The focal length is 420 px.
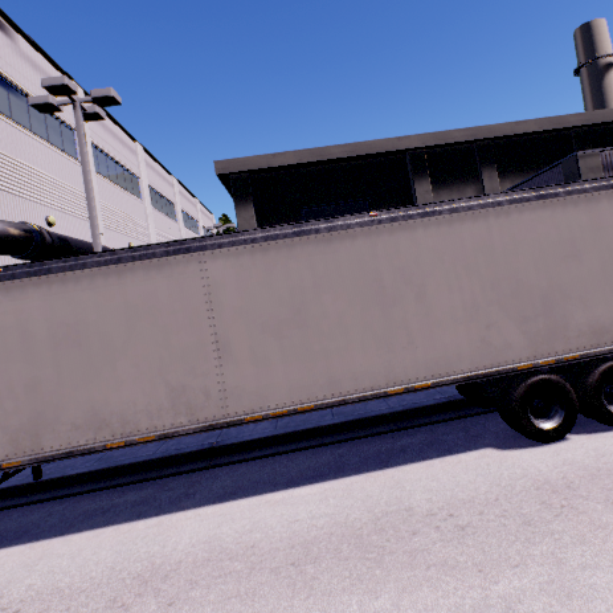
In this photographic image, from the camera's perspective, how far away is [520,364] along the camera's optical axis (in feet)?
21.2

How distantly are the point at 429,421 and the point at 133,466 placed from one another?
19.4 ft

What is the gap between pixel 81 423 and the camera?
6474 millimetres

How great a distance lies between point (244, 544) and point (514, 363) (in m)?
4.61

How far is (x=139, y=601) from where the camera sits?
193 inches

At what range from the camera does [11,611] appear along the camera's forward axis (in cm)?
525

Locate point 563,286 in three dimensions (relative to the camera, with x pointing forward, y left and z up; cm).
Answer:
(647, -413, 33)

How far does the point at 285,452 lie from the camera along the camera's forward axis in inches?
333

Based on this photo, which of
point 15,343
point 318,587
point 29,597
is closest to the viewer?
point 318,587

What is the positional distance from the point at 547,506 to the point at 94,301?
6573mm

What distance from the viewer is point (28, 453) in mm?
6483

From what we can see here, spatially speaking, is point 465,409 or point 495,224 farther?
point 465,409

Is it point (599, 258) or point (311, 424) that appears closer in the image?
point (599, 258)

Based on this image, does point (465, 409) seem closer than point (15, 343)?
No

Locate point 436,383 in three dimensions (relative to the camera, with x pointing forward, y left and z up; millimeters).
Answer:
(6464, -2015, -1165)

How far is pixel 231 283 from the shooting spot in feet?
21.2

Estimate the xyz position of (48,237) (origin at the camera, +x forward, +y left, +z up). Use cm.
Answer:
(1434, 829, 229)

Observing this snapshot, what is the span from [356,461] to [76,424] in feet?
14.3

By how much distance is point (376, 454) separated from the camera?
753 cm

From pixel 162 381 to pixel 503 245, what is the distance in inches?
221

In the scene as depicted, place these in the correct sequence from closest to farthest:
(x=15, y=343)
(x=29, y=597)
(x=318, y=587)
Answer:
(x=318, y=587) < (x=29, y=597) < (x=15, y=343)

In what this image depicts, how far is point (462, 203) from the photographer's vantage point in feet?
21.2

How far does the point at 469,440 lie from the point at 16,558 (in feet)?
22.9
